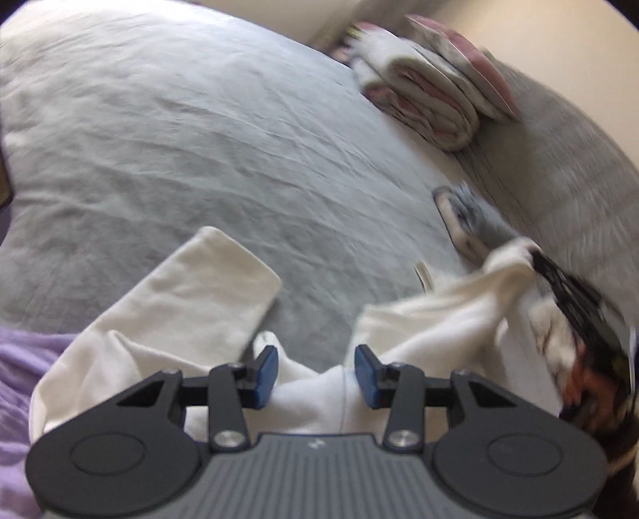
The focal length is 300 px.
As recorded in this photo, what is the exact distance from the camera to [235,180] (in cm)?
30.6

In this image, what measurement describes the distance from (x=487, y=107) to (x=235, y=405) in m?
1.416

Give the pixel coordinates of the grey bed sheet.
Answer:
[200, 160]

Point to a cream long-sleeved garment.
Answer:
(419, 331)

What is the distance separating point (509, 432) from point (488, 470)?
0.58 inches

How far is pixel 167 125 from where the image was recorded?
29.4cm

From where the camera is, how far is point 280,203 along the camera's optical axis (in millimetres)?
325

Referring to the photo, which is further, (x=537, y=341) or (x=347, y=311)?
(x=537, y=341)

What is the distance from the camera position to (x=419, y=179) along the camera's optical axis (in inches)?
26.29

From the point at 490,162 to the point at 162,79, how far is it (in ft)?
3.972

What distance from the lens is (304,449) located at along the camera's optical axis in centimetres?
5.7

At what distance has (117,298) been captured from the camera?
0.560 ft

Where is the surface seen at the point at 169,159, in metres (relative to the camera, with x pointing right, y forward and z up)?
(-0.153, 0.267, 0.127)

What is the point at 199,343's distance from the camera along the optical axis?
0.187 m

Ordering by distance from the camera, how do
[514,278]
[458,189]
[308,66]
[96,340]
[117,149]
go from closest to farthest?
[96,340]
[514,278]
[117,149]
[458,189]
[308,66]

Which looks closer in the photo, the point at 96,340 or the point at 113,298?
the point at 96,340

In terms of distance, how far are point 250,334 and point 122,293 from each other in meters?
0.099

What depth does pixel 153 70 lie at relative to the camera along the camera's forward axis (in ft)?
1.137

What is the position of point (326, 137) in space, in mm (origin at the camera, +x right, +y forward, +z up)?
(20, 510, 267)
